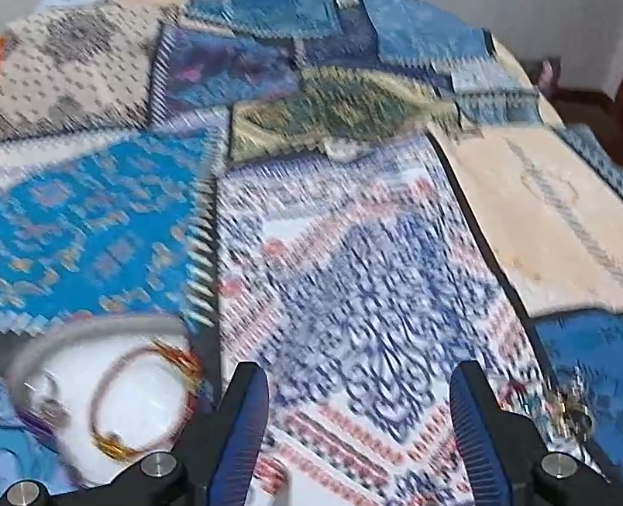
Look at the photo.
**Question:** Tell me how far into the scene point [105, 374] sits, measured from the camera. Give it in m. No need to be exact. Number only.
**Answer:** 0.21

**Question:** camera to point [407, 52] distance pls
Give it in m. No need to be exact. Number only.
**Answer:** 0.67

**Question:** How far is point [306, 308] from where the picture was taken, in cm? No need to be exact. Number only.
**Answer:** 26

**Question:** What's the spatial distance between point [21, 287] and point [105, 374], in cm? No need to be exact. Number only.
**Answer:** 10

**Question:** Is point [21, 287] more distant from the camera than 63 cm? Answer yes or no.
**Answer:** No

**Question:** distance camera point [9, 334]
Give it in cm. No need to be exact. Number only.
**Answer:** 24

